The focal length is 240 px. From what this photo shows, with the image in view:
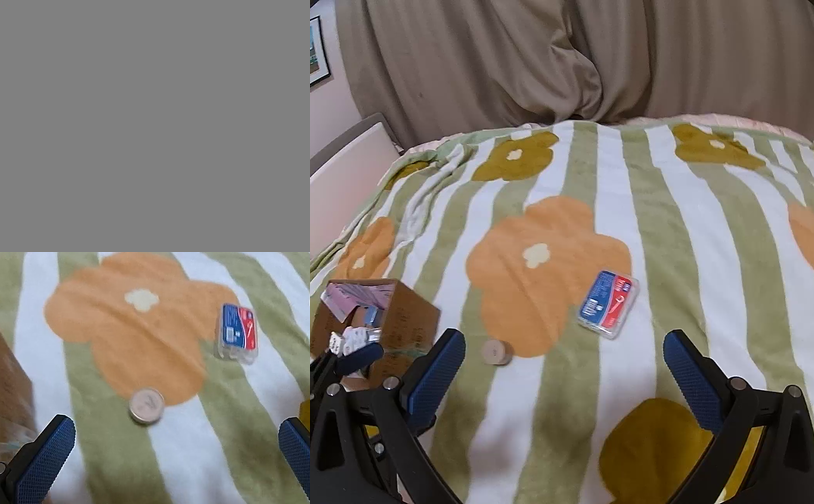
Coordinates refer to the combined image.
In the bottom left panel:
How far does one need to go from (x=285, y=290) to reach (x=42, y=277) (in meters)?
0.407

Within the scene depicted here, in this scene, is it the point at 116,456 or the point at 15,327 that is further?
the point at 15,327

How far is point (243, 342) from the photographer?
0.908ft

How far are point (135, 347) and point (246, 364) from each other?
13.9 centimetres

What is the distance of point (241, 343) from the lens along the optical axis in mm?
276

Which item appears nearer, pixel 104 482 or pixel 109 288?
pixel 104 482

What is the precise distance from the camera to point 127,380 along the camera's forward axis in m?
0.263

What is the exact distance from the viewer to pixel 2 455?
5.06 inches

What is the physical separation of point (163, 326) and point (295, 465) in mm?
238

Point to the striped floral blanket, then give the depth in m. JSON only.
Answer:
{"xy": [217, 502], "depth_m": 0.197}

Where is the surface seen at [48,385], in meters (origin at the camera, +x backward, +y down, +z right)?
(-0.248, 0.010, -0.116)

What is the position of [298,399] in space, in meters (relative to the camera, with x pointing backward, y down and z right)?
(-0.265, 0.031, 0.177)

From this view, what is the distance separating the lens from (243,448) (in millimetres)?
230

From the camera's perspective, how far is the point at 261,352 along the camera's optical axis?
301 millimetres

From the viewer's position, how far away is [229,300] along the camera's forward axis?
32.7 centimetres

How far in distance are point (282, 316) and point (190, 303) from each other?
0.144 m

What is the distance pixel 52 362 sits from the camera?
26.3 cm

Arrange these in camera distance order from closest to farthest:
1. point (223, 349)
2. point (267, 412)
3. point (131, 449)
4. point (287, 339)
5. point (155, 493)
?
point (155, 493) → point (131, 449) → point (267, 412) → point (223, 349) → point (287, 339)
